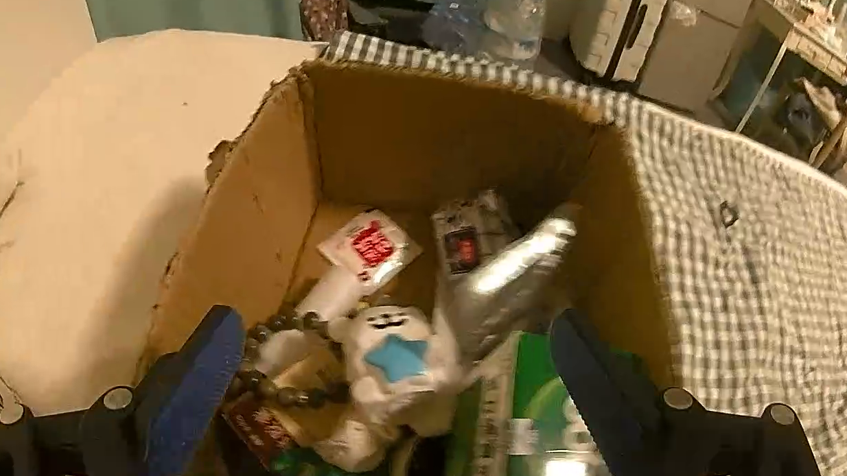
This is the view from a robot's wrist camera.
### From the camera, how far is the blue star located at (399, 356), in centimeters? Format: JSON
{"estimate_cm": 17.8}

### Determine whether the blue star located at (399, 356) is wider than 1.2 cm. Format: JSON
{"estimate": true}

